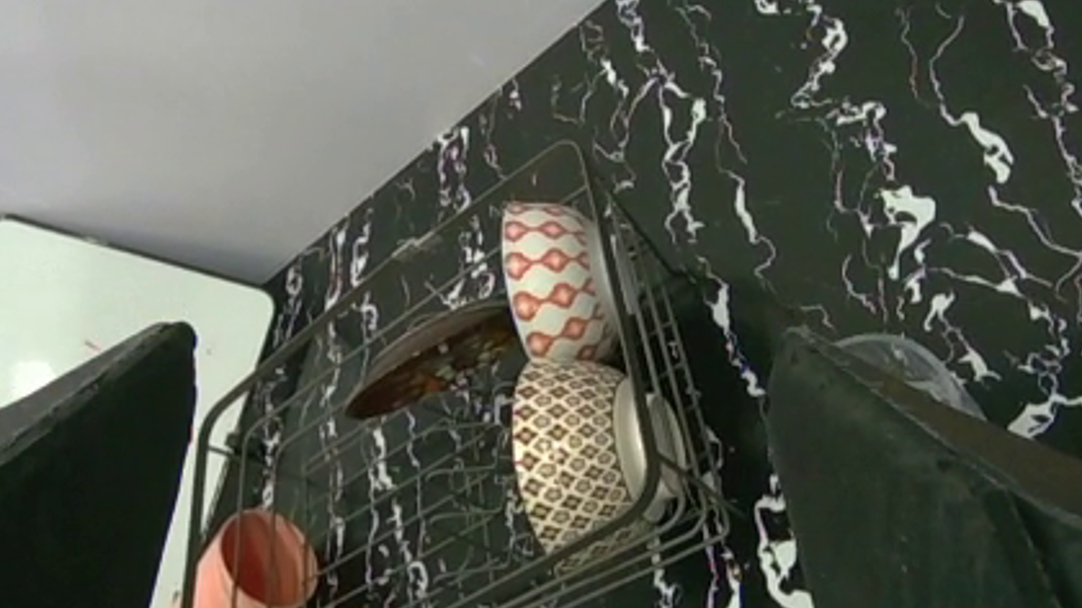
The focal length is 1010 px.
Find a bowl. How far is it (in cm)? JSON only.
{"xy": [555, 261], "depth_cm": 57.3}
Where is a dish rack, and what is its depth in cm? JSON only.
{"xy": [405, 501], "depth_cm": 76.3}
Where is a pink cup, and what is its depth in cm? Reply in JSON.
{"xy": [256, 570], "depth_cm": 78.4}
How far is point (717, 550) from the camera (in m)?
0.55
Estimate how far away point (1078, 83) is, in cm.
52.1
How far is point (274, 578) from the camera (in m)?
0.78
